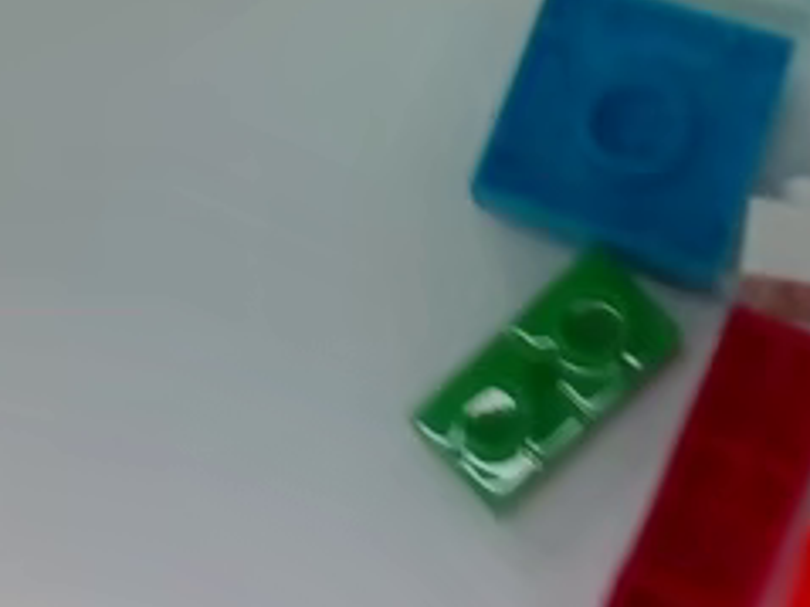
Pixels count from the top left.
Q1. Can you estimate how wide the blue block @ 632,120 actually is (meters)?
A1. 0.032 m

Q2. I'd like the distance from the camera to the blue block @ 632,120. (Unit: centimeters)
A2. 24.7 cm

